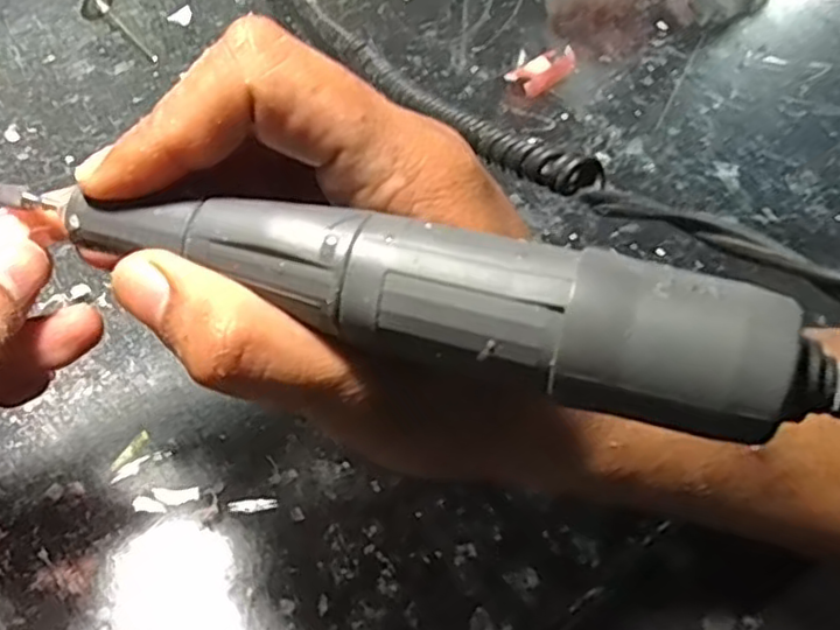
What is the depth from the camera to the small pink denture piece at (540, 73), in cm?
36.0
